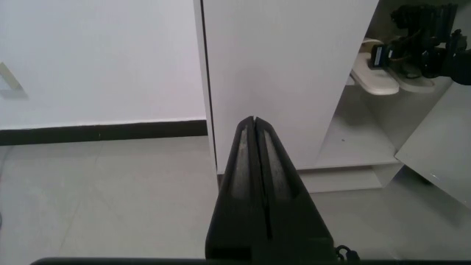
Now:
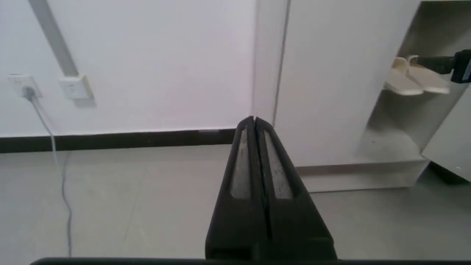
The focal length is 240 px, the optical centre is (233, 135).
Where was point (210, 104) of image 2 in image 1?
[159, 95]
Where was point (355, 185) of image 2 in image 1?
[322, 187]
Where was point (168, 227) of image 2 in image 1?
[107, 235]
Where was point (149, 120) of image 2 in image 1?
[92, 112]
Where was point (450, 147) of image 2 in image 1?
[427, 153]
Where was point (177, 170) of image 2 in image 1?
[126, 168]
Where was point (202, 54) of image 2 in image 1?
[139, 37]
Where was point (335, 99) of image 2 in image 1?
[282, 100]
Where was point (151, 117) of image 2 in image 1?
[94, 109]
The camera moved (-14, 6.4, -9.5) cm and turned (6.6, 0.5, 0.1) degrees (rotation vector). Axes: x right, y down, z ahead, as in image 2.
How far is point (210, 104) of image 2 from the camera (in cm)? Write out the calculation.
Match in image 1: (159, 95)
Lens distortion: small
With the camera's turn undone = (159, 95) rotated by (-6.6, -0.5, -0.1) degrees = (158, 123)
Disparity in x = 158 - 210 = -52 px
Pixels from centre = 158 - 233 = -75 px
Depth = (focal length * move right - pixels from centre * move ahead) / disparity = (240 * (-14) - (-75) * (-9.5)) / (-52) = (-3360 - 712.5) / (-52) = -4072.5 / (-52) = 78.3 cm
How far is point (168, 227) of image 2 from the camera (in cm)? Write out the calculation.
Match in image 1: (107, 235)
Lens distortion: small
With the camera's turn undone = (107, 235) rotated by (-6.6, -0.5, -0.1) degrees = (97, 270)
Disparity in x = 97 - 168 = -71 px
Pixels from centre = 97 - 233 = -136 px
Depth = (focal length * move right - pixels from centre * move ahead) / disparity = (240 * (-14) - (-136) * (-9.5)) / (-71) = (-3360 - 1292) / (-71) = -4652 / (-71) = 65.5 cm
